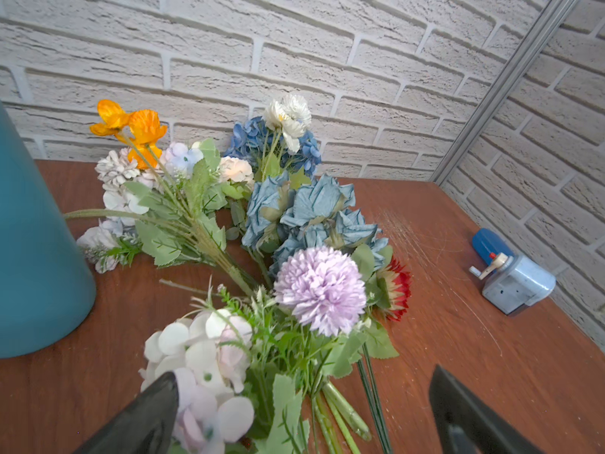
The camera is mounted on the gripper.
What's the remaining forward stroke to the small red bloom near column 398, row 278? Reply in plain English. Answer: The remaining forward travel before the fingers are even with the small red bloom near column 398, row 278 is 21.4cm.
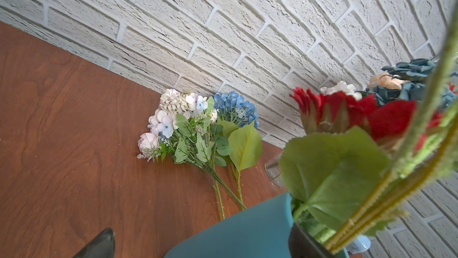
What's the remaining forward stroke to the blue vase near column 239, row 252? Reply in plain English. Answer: The remaining forward travel before the fingers are even with the blue vase near column 239, row 252 is 3.1cm.
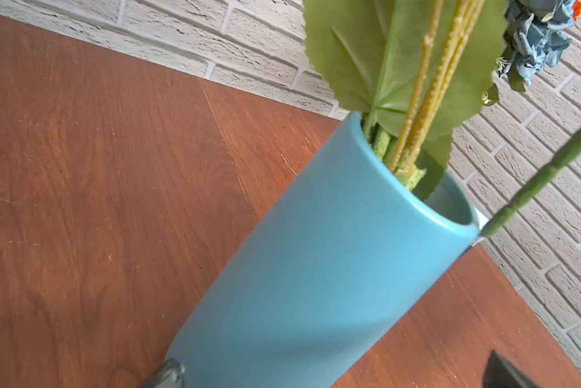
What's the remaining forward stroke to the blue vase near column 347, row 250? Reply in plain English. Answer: The remaining forward travel before the fingers are even with the blue vase near column 347, row 250 is 3.3cm.
